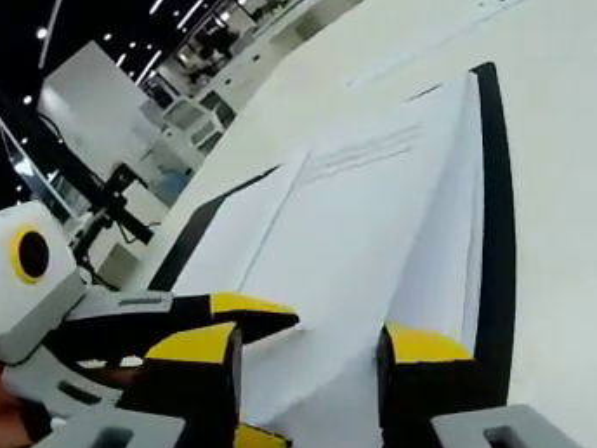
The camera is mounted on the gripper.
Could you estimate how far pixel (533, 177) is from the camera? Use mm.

The depth is 160 millimetres.

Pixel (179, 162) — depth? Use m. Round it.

Somewhere near 4.17 metres.

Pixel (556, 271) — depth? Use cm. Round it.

Estimated at 12 centimetres.

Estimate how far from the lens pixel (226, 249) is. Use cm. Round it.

It's 38 centimetres away.

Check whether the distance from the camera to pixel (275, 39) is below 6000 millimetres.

yes

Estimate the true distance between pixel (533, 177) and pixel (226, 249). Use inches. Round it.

Best guess: 12 inches.

